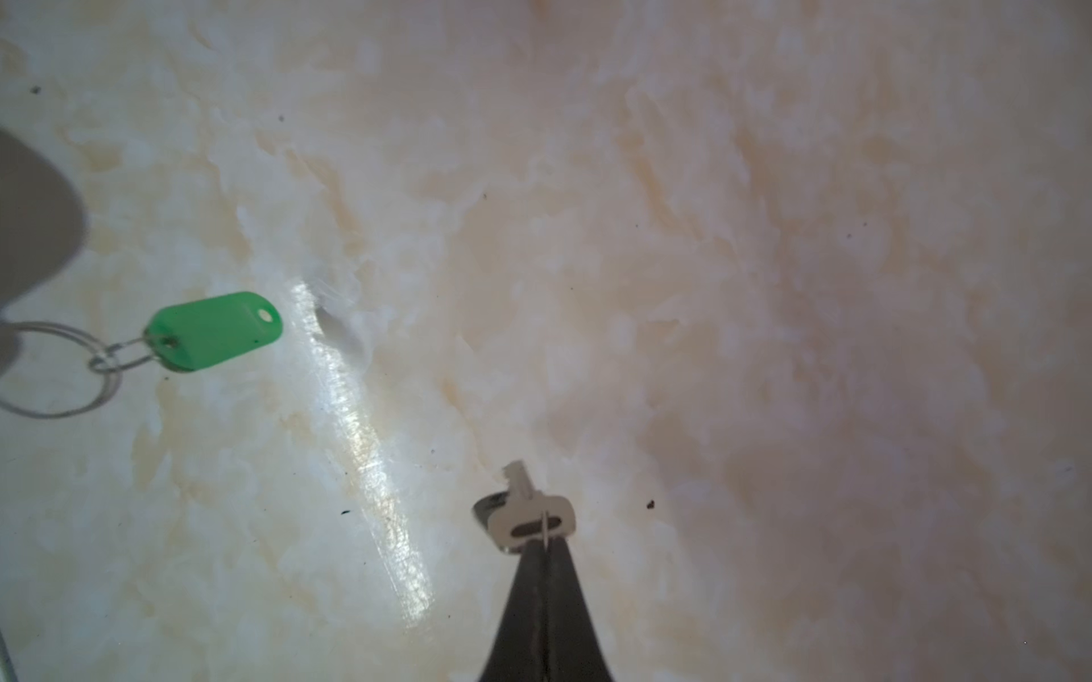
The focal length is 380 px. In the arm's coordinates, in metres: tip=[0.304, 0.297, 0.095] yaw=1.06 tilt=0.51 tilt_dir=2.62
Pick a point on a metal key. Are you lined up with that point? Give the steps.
Metal key: pixel (532, 515)
Going straight down, the gripper lands at: (538, 465)
Offset right in the picture: about -0.002 m
Offset up in the picture: about 0.005 m (measured in the arm's xy plane; from this camera angle, the point appears below the landing spot)
Picture right, in the arm's axes = (cos(yaw), sin(yaw)) = (cos(1.06), sin(1.06)) = (0.489, 0.872)
Picture up, in the arm's axes = (-sin(yaw), cos(yaw)) = (-0.872, 0.489)
Move = offset right * picture right + offset up * picture up = -0.002 * (0.489, 0.872) + 0.005 * (-0.872, 0.489) = (-0.005, 0.001) m
New position = tip + move = (0.304, 0.297) + (-0.005, 0.001) = (0.299, 0.298) m
Distance to move = sqrt((-0.005)^2 + 0.001^2) = 0.005 m
Lined up (within 0.02 m)? 0.005 < 0.02, so yes
